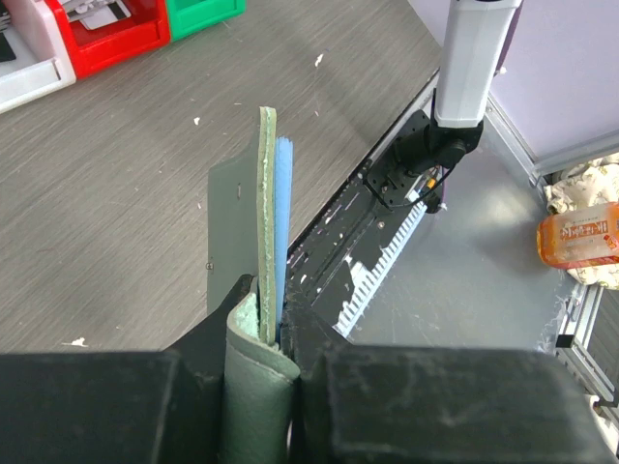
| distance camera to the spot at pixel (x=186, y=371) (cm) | 3.3 |
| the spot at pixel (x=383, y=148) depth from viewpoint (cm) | 66.1 |
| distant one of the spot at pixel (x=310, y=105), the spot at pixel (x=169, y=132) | spot at pixel (x=310, y=105) |
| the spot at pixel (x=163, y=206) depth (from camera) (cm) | 44.9 |
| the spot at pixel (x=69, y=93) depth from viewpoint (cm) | 41.6 |
